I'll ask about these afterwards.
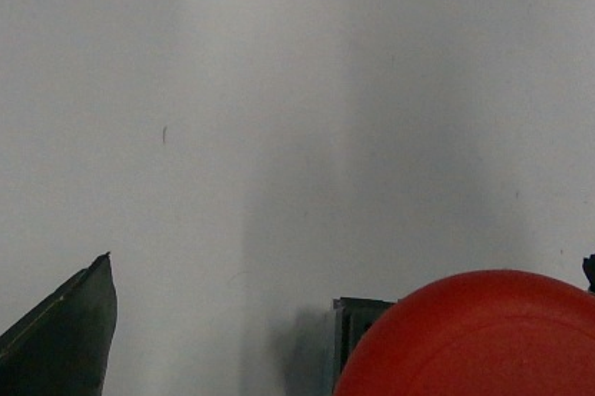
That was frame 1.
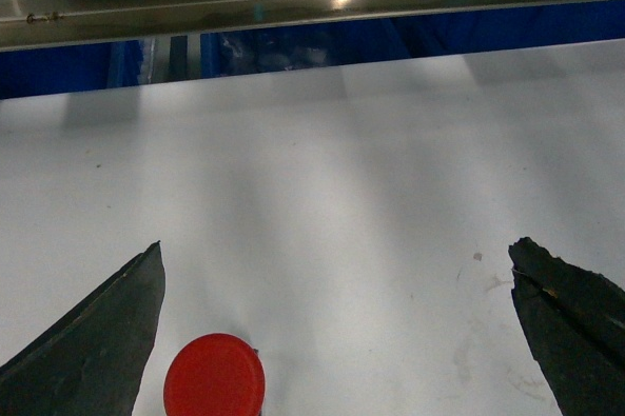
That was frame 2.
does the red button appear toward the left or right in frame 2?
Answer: left
